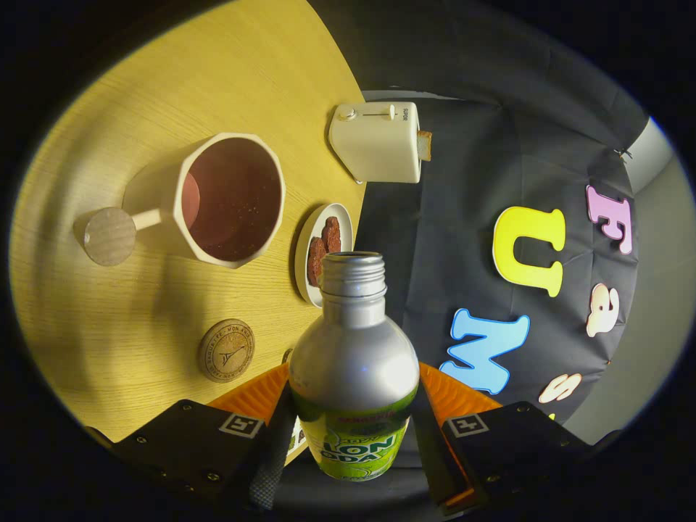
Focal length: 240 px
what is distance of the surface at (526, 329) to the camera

Roughly 22.7 inches

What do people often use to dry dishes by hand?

A dish towel.

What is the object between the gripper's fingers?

It is a silver metal bottle with a green label.

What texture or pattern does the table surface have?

A light wood grain.

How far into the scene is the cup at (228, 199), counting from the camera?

Roughly 6.0 inches

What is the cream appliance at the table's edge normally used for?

It is used for toasting slices of bread.

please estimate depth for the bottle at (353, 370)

Roughly 3.4 inches

